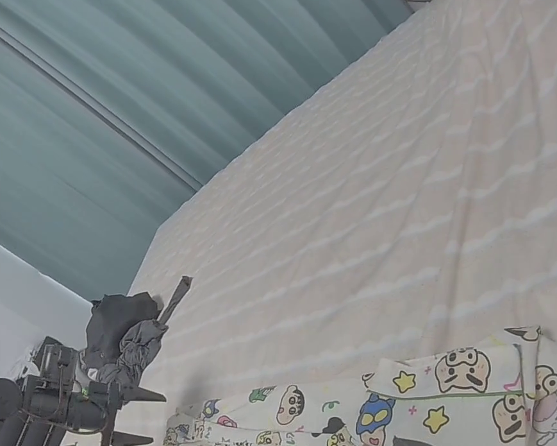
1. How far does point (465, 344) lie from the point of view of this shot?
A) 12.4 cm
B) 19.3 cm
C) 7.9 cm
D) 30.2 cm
D
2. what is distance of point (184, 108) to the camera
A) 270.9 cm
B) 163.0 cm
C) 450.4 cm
B
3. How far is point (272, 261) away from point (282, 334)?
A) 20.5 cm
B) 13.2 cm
A
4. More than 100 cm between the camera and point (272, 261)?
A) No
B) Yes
A
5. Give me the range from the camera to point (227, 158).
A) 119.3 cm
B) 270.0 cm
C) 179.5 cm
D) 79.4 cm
C
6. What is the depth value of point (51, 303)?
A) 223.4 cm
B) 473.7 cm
A
